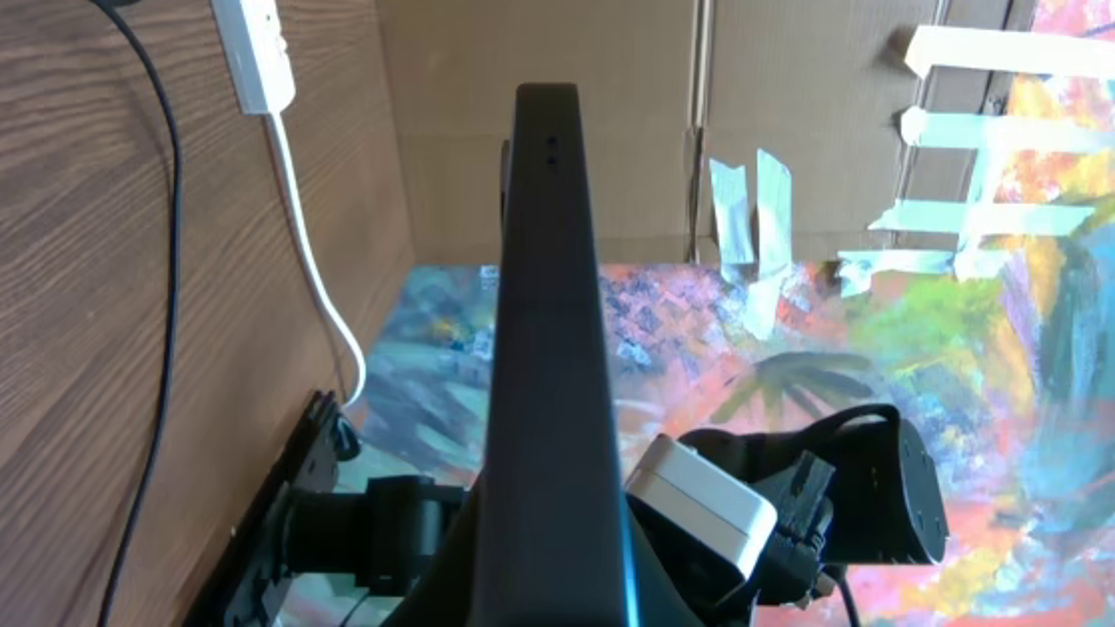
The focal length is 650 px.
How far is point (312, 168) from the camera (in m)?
0.660
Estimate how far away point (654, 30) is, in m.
0.868
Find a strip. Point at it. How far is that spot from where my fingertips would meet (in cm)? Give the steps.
Where the fingertips would meet: pixel (550, 498), depth ≈ 9.5 cm
Strip: pixel (926, 216), depth ≈ 98.0 cm
Forward = object depth - fingertip depth = 98.0 - 9.5 = 88.5 cm
Right of the fingertips ≈ 56.0 cm
Down from the fingertips ≈ -11.3 cm
Total distance = √(forward² + right² + down²) = √(88.5² + 56.0² + (-11.3)²) = 105.3 cm
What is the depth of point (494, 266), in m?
1.050
